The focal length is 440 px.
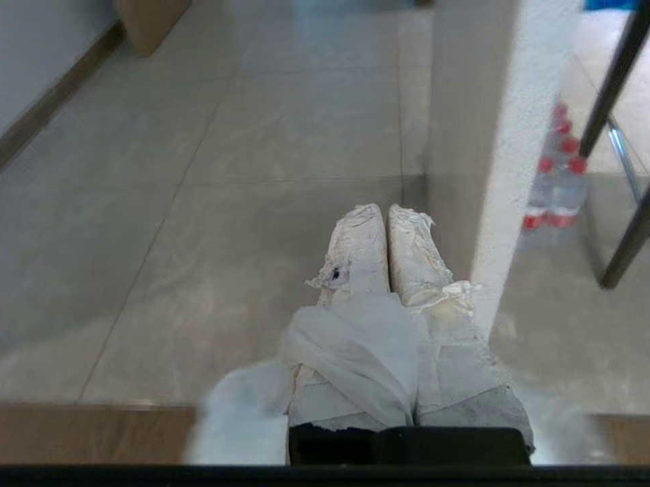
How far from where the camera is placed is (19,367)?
898 millimetres

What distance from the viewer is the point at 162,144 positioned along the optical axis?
54.84 inches

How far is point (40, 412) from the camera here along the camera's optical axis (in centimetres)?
82.8

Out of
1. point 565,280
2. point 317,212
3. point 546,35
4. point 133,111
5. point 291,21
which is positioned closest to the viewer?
point 546,35

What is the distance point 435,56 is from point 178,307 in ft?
2.376

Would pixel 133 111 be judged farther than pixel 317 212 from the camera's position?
Yes

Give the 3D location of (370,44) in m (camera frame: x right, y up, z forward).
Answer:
(0.179, 0.787, 1.725)

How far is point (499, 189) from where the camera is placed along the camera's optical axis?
1.254 feet

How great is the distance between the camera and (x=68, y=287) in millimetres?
1031

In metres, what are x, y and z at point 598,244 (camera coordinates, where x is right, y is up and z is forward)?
(0.603, -0.003, 0.934)

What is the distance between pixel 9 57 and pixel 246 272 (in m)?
1.148

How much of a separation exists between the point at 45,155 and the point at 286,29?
108.4 centimetres

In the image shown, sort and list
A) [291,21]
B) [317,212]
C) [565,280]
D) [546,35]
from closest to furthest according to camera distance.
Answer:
[546,35] → [565,280] → [317,212] → [291,21]

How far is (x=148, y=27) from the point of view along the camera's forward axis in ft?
6.082

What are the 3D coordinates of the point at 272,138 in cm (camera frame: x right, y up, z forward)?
(-15.9, 32.1, 135.0)

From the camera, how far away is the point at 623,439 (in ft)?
2.204

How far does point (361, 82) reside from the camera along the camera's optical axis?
5.015ft

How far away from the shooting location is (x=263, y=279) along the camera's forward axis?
98.0cm

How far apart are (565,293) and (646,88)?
914 millimetres

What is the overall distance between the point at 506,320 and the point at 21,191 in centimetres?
135.8

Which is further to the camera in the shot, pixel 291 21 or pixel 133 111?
pixel 291 21

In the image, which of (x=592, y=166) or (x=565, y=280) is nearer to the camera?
(x=565, y=280)

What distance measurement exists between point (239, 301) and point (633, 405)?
0.755m
